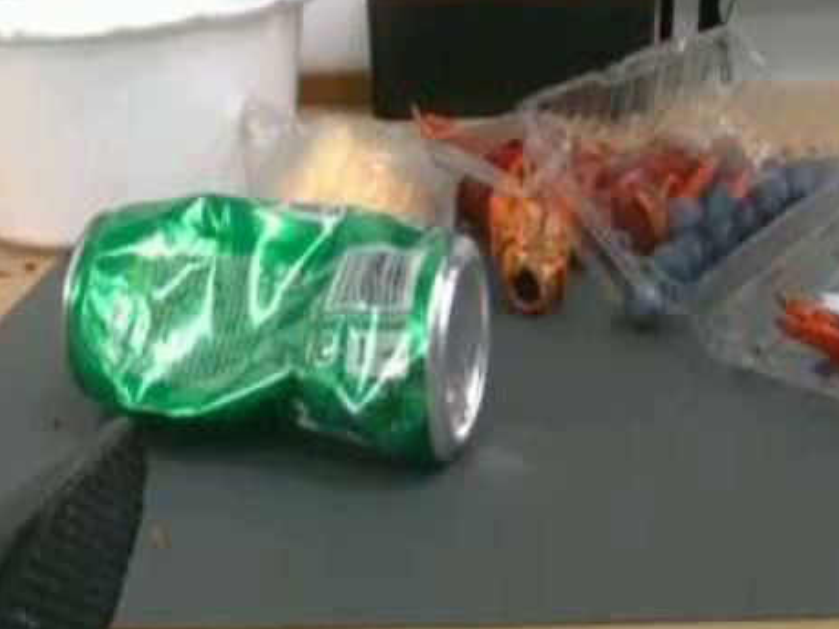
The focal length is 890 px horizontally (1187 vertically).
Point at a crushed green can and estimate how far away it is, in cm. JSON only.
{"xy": [280, 320], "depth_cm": 29.7}
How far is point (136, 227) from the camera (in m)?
0.31
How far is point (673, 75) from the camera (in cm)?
46.7
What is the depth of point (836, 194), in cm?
45.7
